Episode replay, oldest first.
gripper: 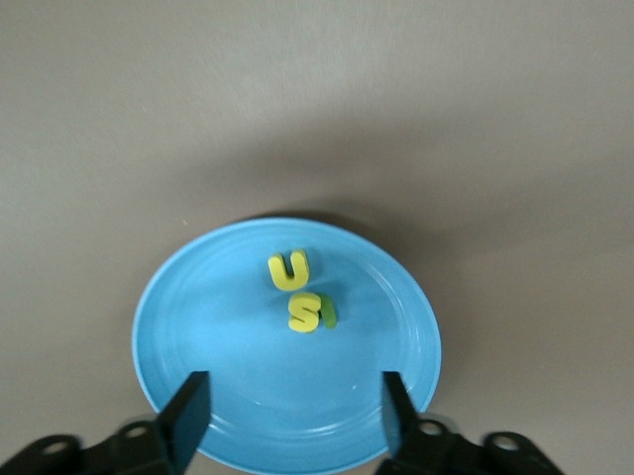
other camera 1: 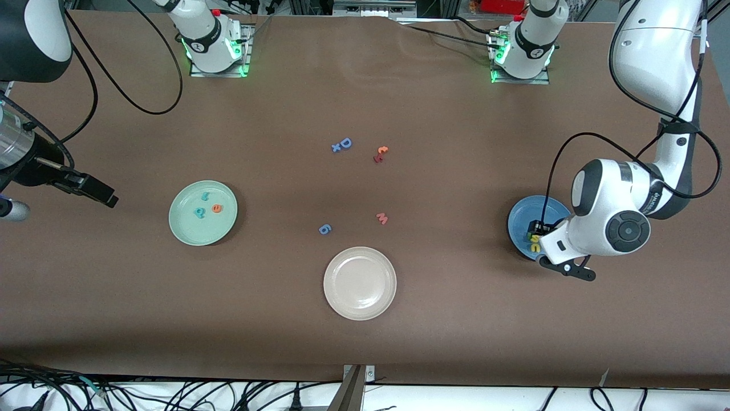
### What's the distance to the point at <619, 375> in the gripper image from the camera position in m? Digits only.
0.274

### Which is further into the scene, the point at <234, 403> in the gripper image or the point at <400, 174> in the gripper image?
point at <234, 403> in the gripper image

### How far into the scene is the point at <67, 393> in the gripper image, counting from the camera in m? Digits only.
0.290

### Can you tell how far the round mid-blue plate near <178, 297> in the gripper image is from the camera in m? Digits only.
0.251

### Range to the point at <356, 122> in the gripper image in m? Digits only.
0.220

